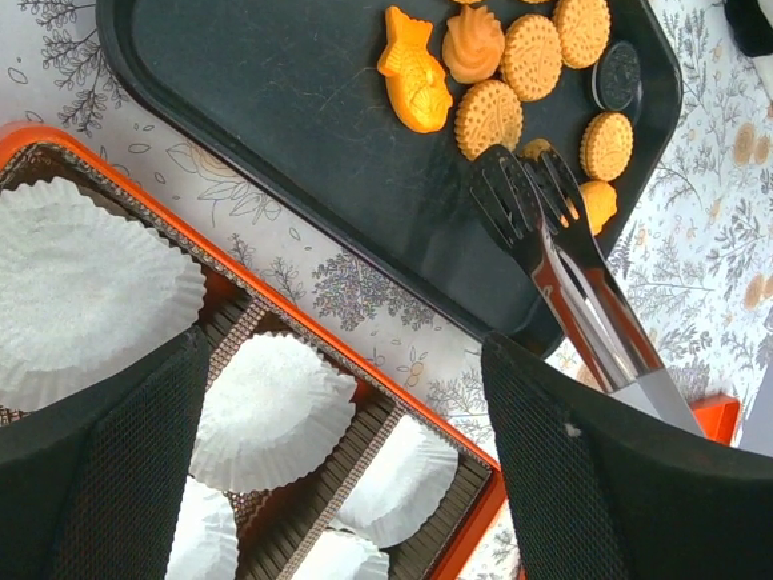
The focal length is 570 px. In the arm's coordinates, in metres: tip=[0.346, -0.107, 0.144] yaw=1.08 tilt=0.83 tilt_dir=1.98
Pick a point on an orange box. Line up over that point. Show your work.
Orange box: at (16, 139)
Where the gripper would land: (230, 271)
Gap right in the picture ≈ -0.063 m
Gap up in the picture ≈ 0.049 m
Picture right, in the arm's axes = (cos(yaw), sin(yaw)) = (cos(1.08), sin(1.08)) = (0.471, 0.882)
Picture up, in the arm's axes = (-sin(yaw), cos(yaw)) = (-0.882, 0.471)
Move = gap right × picture right + gap up × picture up = -0.063 × (0.471, 0.882) + 0.049 × (-0.882, 0.471) = (-0.073, -0.032) m
Goal = tip + move = (0.346, -0.107) + (-0.073, -0.032) = (0.273, -0.139) m
Length of the move = √((-0.073)² + (-0.032)²) = 0.080 m
Lined up before moving (within 0.02 m)? 0.080 ≥ 0.02, so no
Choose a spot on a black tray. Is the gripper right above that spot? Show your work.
Black tray: at (244, 39)
Where the gripper would land: (230, 271)
Gap right in the picture ≈ 0.034 m
Gap up in the picture ≈ 0.089 m
Picture right, in the arm's axes = (cos(yaw), sin(yaw)) = (cos(1.08), sin(1.08)) = (0.471, 0.882)
Picture up, in the arm's axes = (-sin(yaw), cos(yaw)) = (-0.882, 0.471)
Move = gap right × picture right + gap up × picture up = 0.034 × (0.471, 0.882) + 0.089 × (-0.882, 0.471) = (-0.062, 0.072) m
Goal = tip + move = (0.346, -0.107) + (-0.062, 0.072) = (0.284, -0.035) m
Length of the move = √((-0.062)² + 0.072²) = 0.095 m
Lined up (within 0.02 m)? 0.095 ≥ 0.02, so no
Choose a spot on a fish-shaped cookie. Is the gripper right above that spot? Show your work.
Fish-shaped cookie: at (420, 96)
Where the gripper would land: (230, 271)
Gap right in the picture ≈ 0.119 m
Gap up in the picture ≈ 0.065 m
Picture right, in the arm's axes = (cos(yaw), sin(yaw)) = (cos(1.08), sin(1.08)) = (0.471, 0.882)
Picture up, in the arm's axes = (-sin(yaw), cos(yaw)) = (-0.882, 0.471)
Move = gap right × picture right + gap up × picture up = 0.119 × (0.471, 0.882) + 0.065 × (-0.882, 0.471) = (-0.001, 0.136) m
Goal = tip + move = (0.346, -0.107) + (-0.001, 0.136) = (0.345, 0.029) m
Length of the move = √((-0.001)² + 0.136²) = 0.136 m
Lined up (within 0.02 m)? 0.136 ≥ 0.02, so no
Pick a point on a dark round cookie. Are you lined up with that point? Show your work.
Dark round cookie: at (616, 74)
Where the gripper would land: (230, 271)
Gap right in the picture ≈ 0.291 m
Gap up in the picture ≈ 0.083 m
Picture right, in the arm's axes = (cos(yaw), sin(yaw)) = (cos(1.08), sin(1.08)) = (0.471, 0.882)
Picture up, in the arm's axes = (-sin(yaw), cos(yaw)) = (-0.882, 0.471)
Move = gap right × picture right + gap up × picture up = 0.291 × (0.471, 0.882) + 0.083 × (-0.882, 0.471) = (0.064, 0.296) m
Goal = tip + move = (0.346, -0.107) + (0.064, 0.296) = (0.410, 0.189) m
Length of the move = √(0.064² + 0.296²) = 0.303 m
Lined up (within 0.02 m)? 0.303 ≥ 0.02, so no
